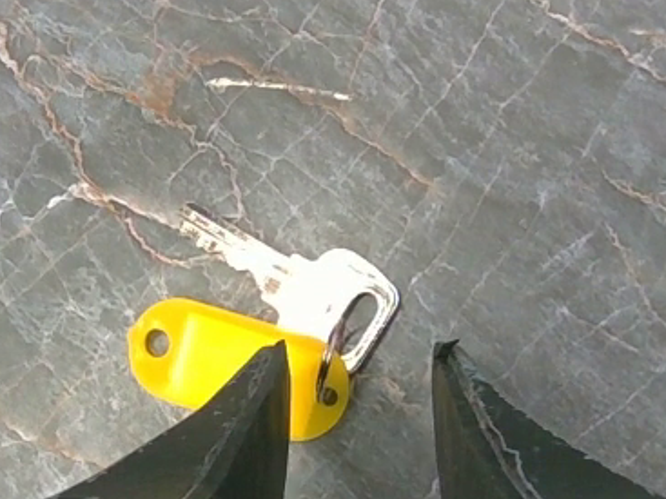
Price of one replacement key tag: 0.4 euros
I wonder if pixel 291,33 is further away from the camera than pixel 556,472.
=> yes
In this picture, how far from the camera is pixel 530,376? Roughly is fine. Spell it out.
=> one hundred fifty-seven millimetres
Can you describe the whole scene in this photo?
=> A silver key with a yellow plastic tag, joined by a metal ring, lies on a dark grey stone-like surface with white and brownish veins. Two dark gripper fingers reach in from the bottom of the view, and bright light glares off the key.
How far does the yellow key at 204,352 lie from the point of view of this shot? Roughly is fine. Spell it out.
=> one hundred sixty-five millimetres
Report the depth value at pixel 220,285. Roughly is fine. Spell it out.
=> one hundred seventy-two millimetres
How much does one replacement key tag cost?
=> 0.4 euros
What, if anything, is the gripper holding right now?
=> The gripper doesn't appear to be holding anything; its fingers are open.
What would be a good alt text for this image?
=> A silver key with a yellow tag on a veined grey surface, seen between dark gripper fingers.
